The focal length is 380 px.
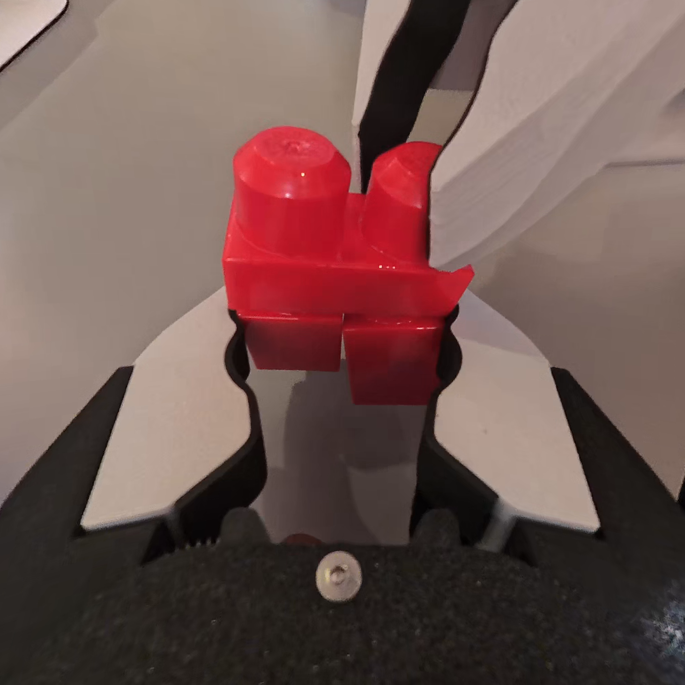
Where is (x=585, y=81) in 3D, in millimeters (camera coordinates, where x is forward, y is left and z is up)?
(48, -33, 36)

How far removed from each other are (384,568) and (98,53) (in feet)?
1.377

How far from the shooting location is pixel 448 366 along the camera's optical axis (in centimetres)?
9.9

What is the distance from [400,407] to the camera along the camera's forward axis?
17.4cm

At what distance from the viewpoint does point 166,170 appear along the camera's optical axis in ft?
0.802

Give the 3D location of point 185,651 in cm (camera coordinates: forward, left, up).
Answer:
(4.6, 1.8, -3.5)

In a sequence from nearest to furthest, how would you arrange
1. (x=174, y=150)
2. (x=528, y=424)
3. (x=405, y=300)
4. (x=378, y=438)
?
(x=528, y=424) < (x=405, y=300) < (x=378, y=438) < (x=174, y=150)

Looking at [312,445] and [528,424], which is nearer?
[528,424]

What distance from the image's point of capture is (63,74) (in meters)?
0.296

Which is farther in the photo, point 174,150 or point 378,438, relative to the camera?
point 174,150

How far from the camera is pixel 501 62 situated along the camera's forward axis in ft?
0.188

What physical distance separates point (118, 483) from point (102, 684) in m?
0.029

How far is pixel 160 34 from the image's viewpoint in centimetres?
29.2

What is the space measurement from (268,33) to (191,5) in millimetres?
89

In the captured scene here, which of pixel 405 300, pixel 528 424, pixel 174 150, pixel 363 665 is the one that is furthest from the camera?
pixel 174 150

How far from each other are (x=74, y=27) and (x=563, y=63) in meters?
0.446

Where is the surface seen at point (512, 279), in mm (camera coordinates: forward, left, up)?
(183, -85, 31)

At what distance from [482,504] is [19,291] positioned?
284 mm

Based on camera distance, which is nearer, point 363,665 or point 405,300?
point 363,665

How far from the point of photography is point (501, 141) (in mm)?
59

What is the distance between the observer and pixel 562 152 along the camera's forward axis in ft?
0.182

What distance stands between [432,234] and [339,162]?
0.026 metres

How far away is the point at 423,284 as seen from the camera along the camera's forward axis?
0.094m
